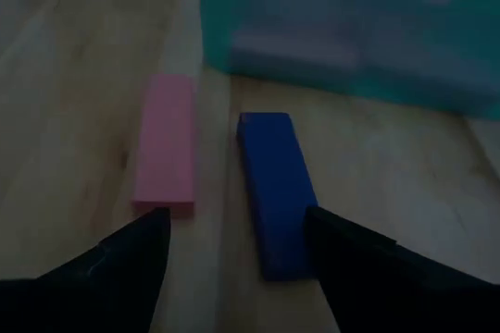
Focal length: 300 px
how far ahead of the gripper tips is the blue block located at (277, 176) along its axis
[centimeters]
2.4cm.
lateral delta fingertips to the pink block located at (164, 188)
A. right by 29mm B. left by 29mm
B
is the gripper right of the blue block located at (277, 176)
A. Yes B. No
B
